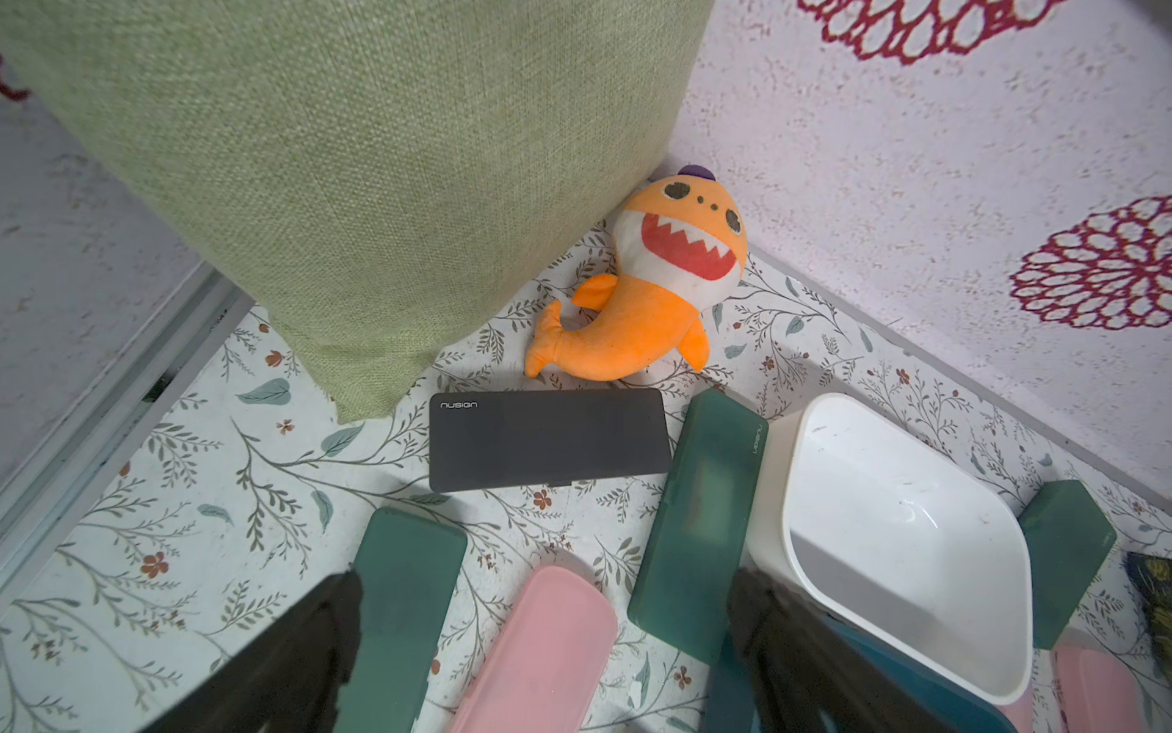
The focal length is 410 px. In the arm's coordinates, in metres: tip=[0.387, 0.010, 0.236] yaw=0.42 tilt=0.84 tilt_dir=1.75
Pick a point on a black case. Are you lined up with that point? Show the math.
Black case: at (549, 448)
Where the gripper would land, going straight down: (478, 542)
Gap right in the picture ~ 0.047 m
Gap up in the picture ~ 0.062 m
Picture right, in the arm's axes = (cos(yaw), sin(yaw)) = (cos(0.42), sin(0.42)) = (0.913, 0.408)
Picture up, in the arm's axes = (-sin(yaw), cos(yaw)) = (-0.408, 0.913)
Move = gap right * picture right + gap up * picture up = 0.047 * (0.913, 0.408) + 0.062 * (-0.408, 0.913) = (0.018, 0.076) m
New position = tip + move = (0.387, 0.010) + (0.018, 0.076) = (0.405, 0.086) m
Length of the move = sqrt(0.018**2 + 0.076**2) = 0.078 m
Lined up (within 0.02 m)? 0.078 >= 0.02, so no
